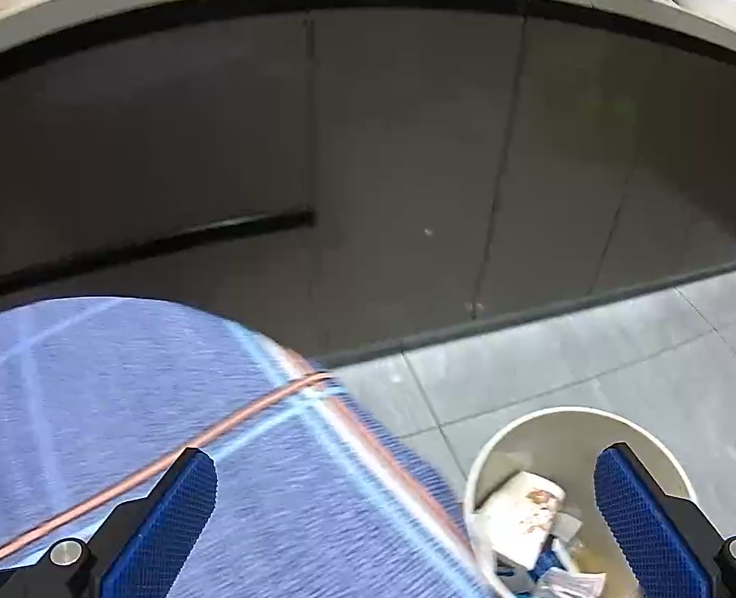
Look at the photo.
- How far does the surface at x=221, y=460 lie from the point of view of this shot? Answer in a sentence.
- The camera is separated from the surface at x=221, y=460 by 23.1 centimetres.
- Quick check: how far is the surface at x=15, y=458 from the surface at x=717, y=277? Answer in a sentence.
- In the real scene, the surface at x=15, y=458 and the surface at x=717, y=277 are separated by 178.6 centimetres, point to point.
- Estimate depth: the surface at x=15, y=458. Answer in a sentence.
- From the viewpoint of this photo, the surface at x=15, y=458 is 22.1 centimetres away.
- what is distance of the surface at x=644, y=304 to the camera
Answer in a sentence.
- Relative to the camera, the surface at x=644, y=304 sits at a depth of 119.6 centimetres.
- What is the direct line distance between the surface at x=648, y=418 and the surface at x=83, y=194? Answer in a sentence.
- A string stretched from the surface at x=648, y=418 to the surface at x=83, y=194 would measure 117.2 centimetres.
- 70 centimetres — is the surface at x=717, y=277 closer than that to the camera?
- no
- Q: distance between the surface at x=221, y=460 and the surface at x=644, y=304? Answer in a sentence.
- Measured point to point, the surface at x=221, y=460 and the surface at x=644, y=304 are 129.8 centimetres apart.
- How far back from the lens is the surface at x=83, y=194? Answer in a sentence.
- From the viewpoint of this photo, the surface at x=83, y=194 is 60.8 centimetres away.
